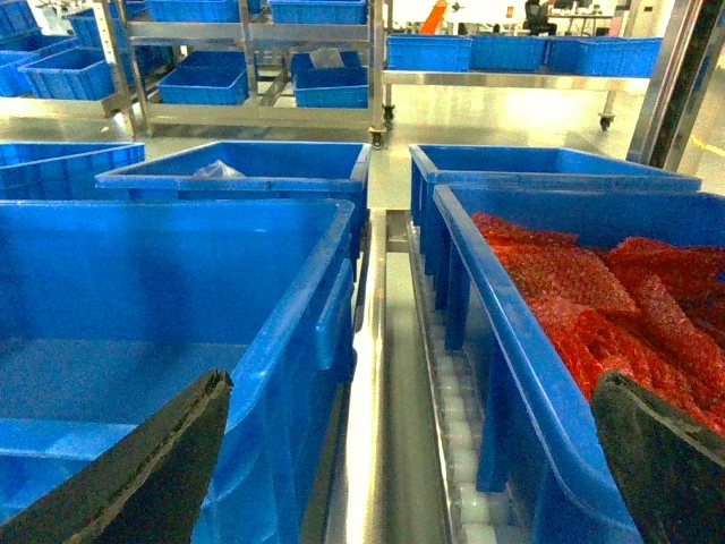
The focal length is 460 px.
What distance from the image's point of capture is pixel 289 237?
1.428 ft

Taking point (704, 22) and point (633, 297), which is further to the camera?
point (704, 22)

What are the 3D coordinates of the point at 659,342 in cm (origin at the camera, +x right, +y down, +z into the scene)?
(24.9, 5.4, 39.0)

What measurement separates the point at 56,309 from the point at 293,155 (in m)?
0.624

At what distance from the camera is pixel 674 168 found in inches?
31.34

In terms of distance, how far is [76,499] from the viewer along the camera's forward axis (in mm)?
64

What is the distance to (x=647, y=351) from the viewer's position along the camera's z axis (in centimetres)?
34.9

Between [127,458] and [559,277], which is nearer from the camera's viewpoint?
[127,458]

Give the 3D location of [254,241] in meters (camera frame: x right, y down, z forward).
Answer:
(-0.114, -0.038, 0.440)

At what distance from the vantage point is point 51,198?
751 mm

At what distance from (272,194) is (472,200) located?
9.99 inches

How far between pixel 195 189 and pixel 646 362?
51.9 cm

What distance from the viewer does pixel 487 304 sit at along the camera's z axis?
0.265 metres

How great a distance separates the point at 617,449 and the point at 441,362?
16.33 inches

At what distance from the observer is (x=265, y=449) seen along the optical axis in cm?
18.3

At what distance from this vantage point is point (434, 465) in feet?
1.333

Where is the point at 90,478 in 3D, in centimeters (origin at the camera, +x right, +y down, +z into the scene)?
(-4.3, 3.0, 6.8)

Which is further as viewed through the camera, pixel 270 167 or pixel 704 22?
pixel 270 167

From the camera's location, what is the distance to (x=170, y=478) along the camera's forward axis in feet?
0.248

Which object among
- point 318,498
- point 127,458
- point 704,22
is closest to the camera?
point 127,458

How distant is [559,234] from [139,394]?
1.585ft

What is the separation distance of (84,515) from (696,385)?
398 millimetres

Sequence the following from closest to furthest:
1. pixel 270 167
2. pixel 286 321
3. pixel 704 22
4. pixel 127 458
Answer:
pixel 127 458
pixel 286 321
pixel 704 22
pixel 270 167
